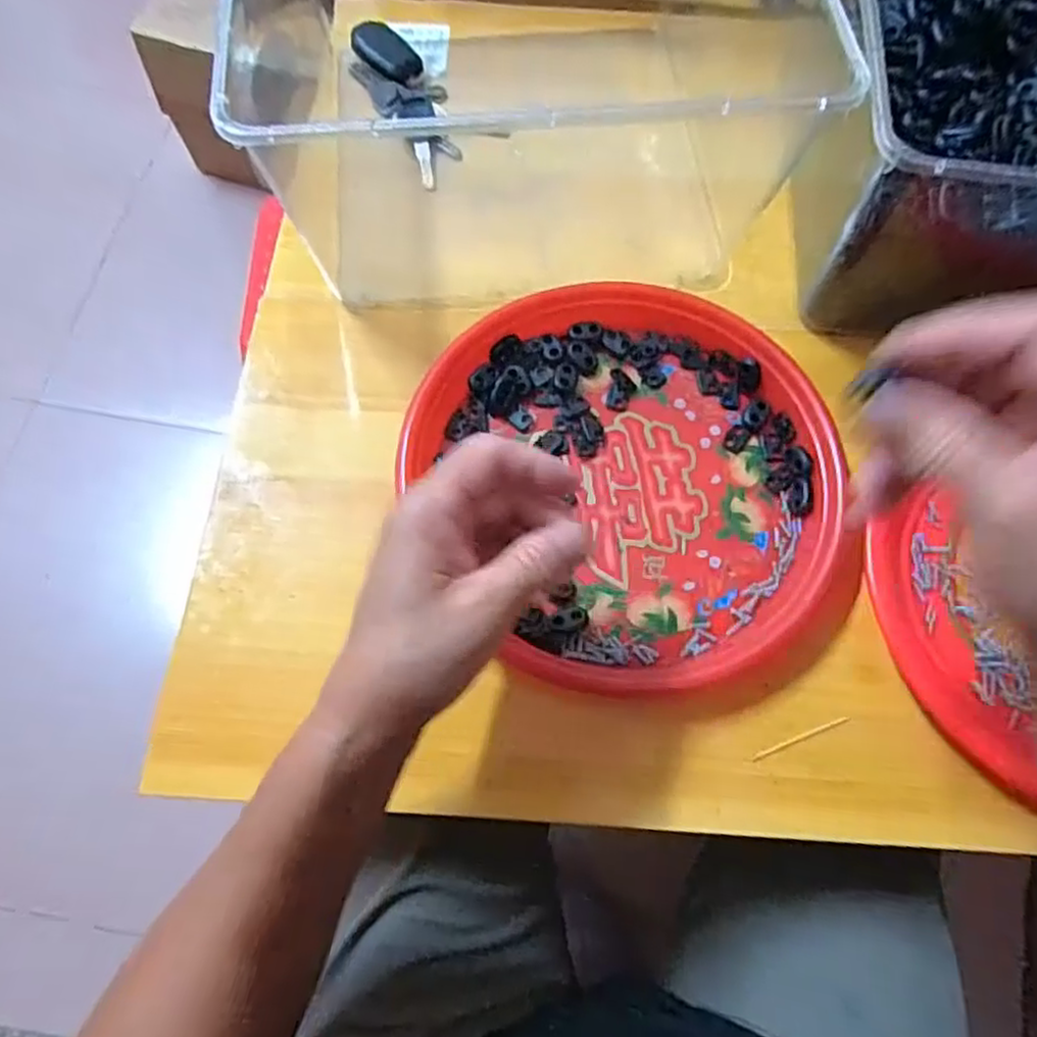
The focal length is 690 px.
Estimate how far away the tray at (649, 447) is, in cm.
38.8
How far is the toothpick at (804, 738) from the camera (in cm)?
35.5
